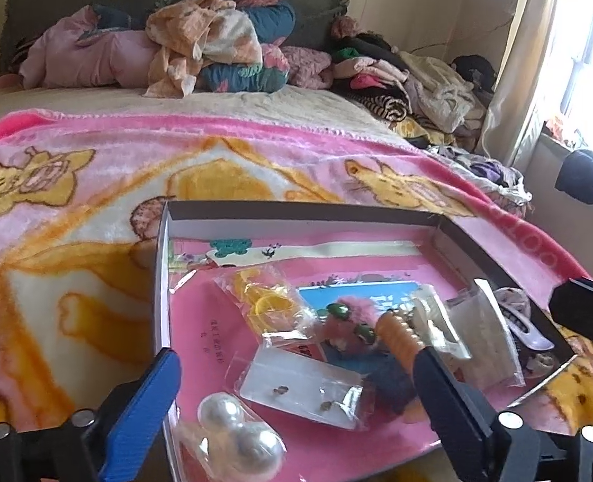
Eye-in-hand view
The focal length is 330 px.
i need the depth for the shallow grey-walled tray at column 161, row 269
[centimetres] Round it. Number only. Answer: 20
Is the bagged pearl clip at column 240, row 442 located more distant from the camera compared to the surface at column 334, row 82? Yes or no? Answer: No
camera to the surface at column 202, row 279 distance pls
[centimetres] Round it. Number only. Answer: 24
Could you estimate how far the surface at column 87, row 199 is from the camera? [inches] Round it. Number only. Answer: 12
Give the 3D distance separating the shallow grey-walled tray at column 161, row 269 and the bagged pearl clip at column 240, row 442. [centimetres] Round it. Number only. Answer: 12
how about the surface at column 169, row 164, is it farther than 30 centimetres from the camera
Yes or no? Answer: Yes
